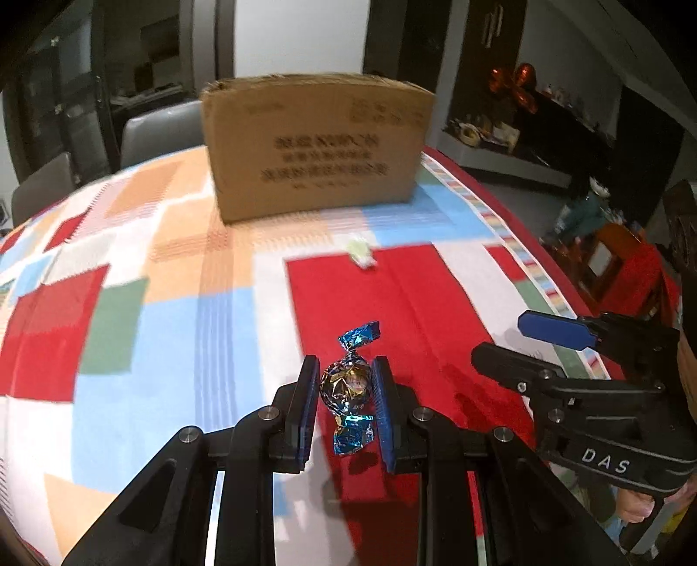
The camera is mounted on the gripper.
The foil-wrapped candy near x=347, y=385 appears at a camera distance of 0.110 metres.
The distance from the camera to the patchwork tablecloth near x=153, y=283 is 0.214 metres.
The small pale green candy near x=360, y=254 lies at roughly 0.244 metres from the camera.
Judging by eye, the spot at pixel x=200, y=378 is 0.165 metres from the camera.
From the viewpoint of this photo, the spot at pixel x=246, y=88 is 0.165 metres away.
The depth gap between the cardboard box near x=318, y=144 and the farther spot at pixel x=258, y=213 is 0.044 metres.
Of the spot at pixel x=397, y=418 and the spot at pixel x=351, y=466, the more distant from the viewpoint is the spot at pixel x=351, y=466.
